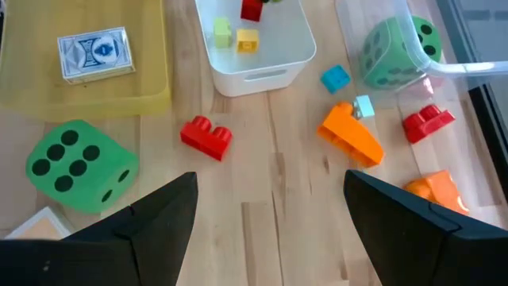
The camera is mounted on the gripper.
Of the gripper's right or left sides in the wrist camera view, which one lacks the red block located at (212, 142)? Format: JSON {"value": "right"}
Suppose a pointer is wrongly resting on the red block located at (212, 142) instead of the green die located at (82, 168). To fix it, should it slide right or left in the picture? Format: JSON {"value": "left"}
